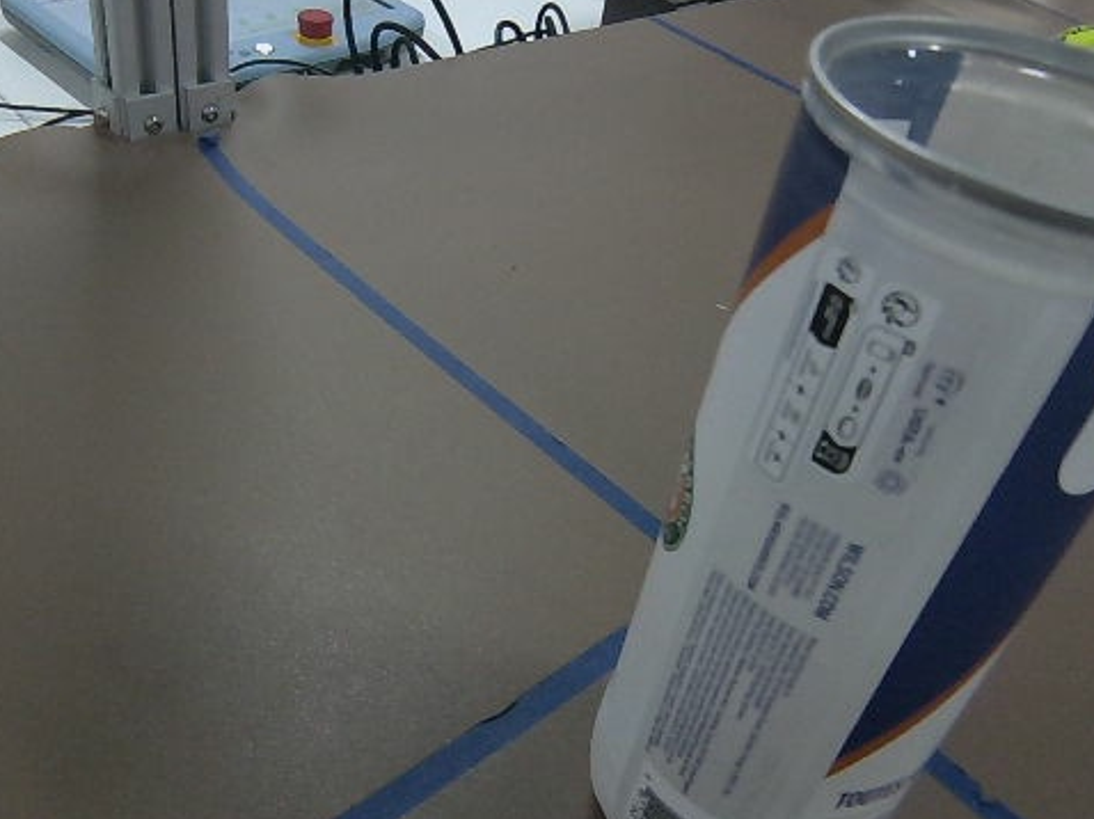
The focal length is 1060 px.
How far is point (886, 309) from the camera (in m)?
0.158
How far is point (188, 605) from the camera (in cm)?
33.3
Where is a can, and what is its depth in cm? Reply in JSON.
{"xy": [987, 282], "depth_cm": 14.7}
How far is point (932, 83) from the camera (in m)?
0.198
